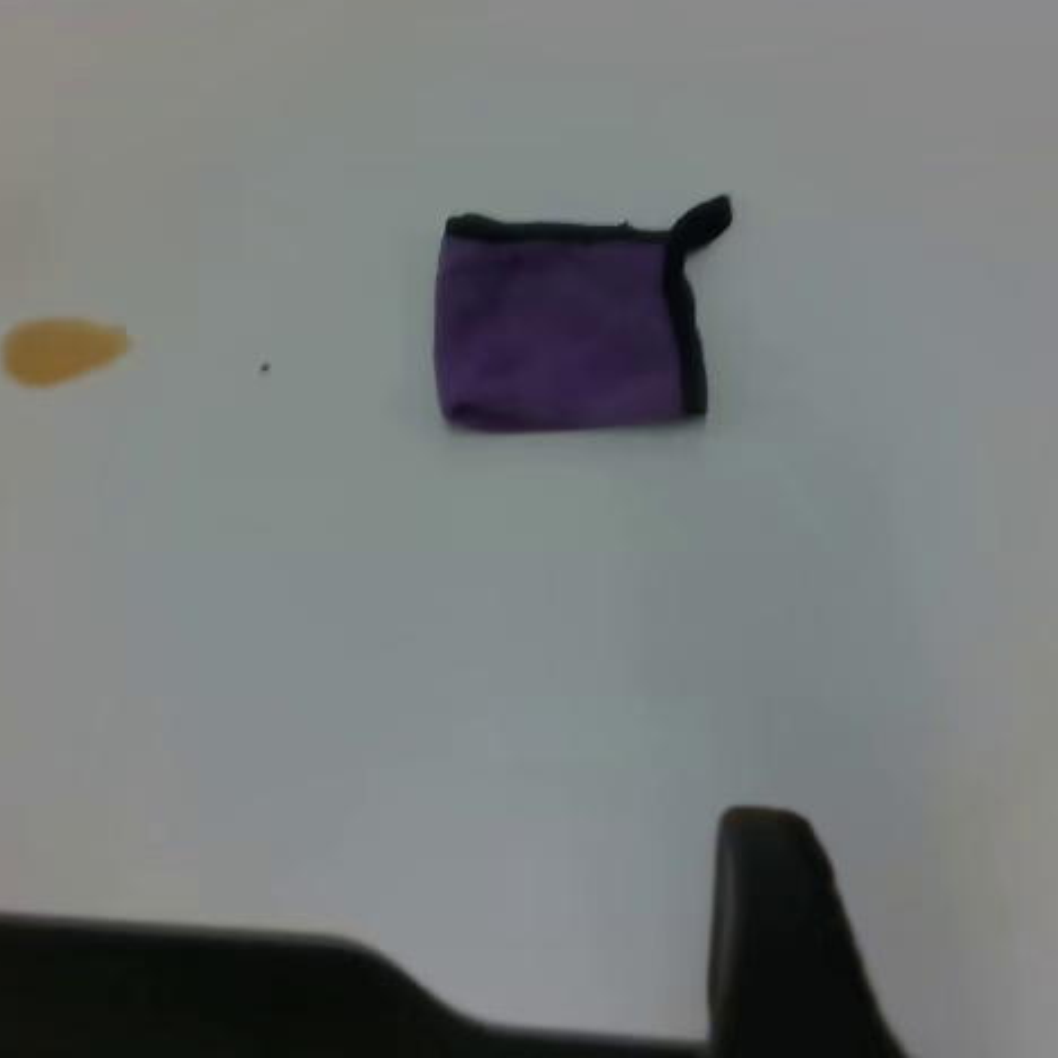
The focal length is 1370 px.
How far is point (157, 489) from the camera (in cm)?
57.0
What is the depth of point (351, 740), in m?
0.507
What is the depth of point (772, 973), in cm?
9.6
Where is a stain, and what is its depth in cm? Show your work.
Pixel: (44, 351)
Edge pixels: (1, 352), (123, 352)
Span in pixels = 123 − 1 = 122 px
Real span ≈ 5.5 cm
Depth = focal length × real span ÷ span in pixels = 1370 × 5.5 ÷ 122 = 61.8 cm
